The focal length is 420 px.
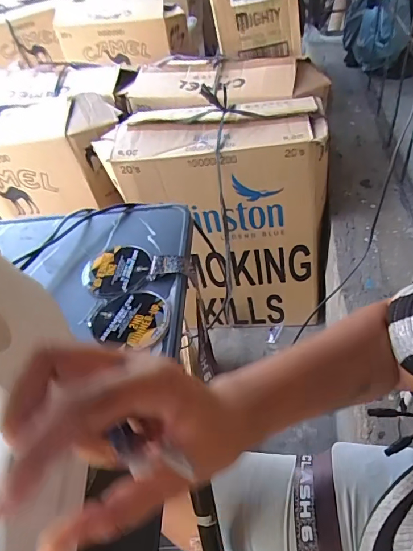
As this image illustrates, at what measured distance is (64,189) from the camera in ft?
3.90

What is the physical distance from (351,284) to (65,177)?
76.3 cm

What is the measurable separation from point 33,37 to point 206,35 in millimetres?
755

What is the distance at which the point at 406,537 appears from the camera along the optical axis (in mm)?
270

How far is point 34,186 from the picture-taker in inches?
47.08

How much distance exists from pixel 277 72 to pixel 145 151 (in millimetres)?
414

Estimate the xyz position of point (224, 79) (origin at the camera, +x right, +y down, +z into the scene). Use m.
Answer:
(0.064, -0.490, 1.193)

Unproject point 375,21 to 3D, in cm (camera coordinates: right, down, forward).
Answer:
(52.4, -74.2, 133.0)

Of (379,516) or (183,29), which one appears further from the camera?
(183,29)

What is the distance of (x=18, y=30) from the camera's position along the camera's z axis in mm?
2148

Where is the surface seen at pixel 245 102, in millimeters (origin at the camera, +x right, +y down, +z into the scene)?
(112, -411, 1116)

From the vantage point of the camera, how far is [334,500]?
1.451 ft

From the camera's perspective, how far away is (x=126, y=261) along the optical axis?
0.49 metres

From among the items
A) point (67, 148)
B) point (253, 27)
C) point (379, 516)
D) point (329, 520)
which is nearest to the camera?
point (379, 516)

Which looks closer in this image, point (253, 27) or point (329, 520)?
point (329, 520)

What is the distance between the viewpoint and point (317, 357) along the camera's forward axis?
301 millimetres

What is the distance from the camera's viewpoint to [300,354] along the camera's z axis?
30.4 centimetres

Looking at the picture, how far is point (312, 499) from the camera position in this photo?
17.79 inches

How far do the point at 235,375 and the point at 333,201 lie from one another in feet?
2.96

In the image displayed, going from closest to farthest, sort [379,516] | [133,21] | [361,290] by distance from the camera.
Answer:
[379,516] → [361,290] → [133,21]

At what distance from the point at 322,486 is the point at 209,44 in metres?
2.20

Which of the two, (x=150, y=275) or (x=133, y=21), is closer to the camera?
(x=150, y=275)

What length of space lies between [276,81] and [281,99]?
5.7 cm
